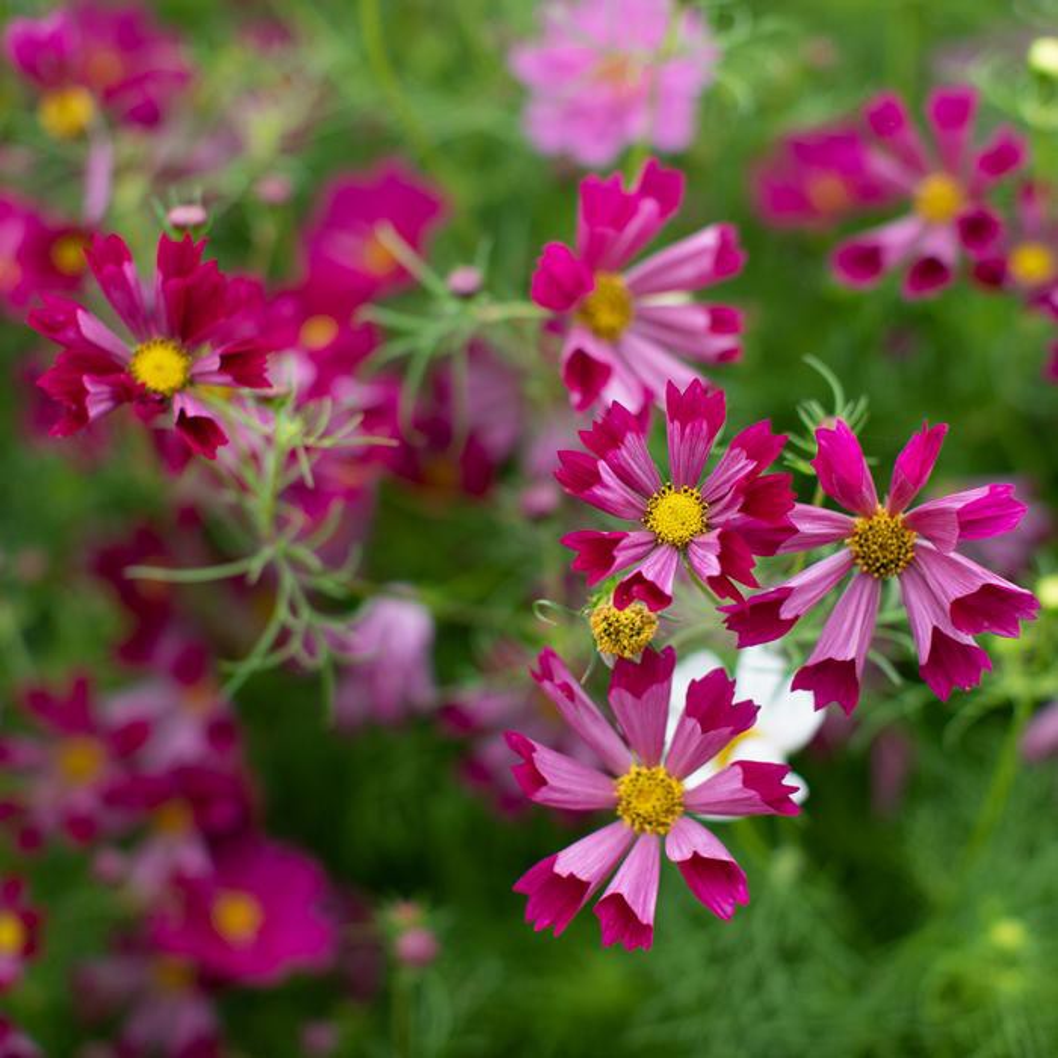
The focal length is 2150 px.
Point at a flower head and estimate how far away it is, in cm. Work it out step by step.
Position in the image: (641, 795)
Opposite edges: (605, 943), (671, 650)
Size in the image = sqrt((671 - 605)^2 + (943 - 650)^2) = 300 px
True size ≈ 6.7 cm
Distance = focal length * true size / size in the image = 2150 * 6.7 / 300 = 48.0 cm
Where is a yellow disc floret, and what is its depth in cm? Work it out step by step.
Position in the image: (881, 544)
Opposite edges: (872, 514), (894, 576)
Size in the image = sqrt((894 - 872)^2 + (576 - 514)^2) = 66 px
True size ≈ 1.5 cm
Distance = focal length * true size / size in the image = 2150 * 1.5 / 66 = 48.9 cm
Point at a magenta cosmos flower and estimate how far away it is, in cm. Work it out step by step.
Position in the image: (886, 556)
Opposite edges: (741, 644), (1019, 502)
Size in the image = sqrt((1019 - 741)^2 + (644 - 502)^2) = 312 px
True size ≈ 6.8 cm
Distance = focal length * true size / size in the image = 2150 * 6.8 / 312 = 46.9 cm
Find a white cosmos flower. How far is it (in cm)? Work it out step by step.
Position in the image: (773, 717)
Opposite edges: (682, 658), (803, 747)
Size in the image = sqrt((803 - 682)^2 + (747 - 658)^2) = 150 px
True size ≈ 3.8 cm
Distance = focal length * true size / size in the image = 2150 * 3.8 / 150 = 54.5 cm
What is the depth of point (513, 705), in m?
0.725
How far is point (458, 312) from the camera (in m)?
0.577
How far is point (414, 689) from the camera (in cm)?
72.5
